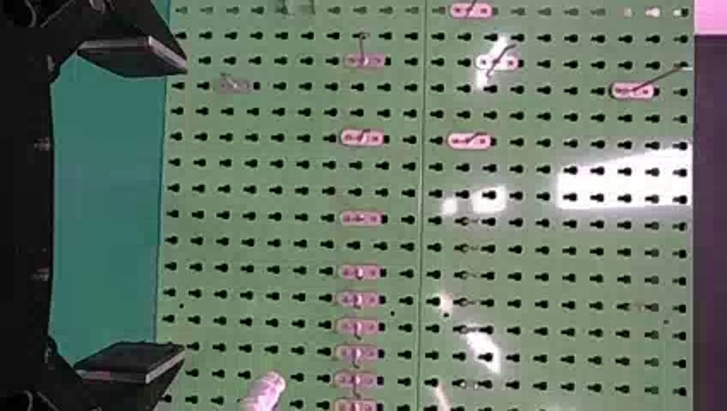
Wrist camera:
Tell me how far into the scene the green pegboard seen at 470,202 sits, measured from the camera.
68.9 centimetres
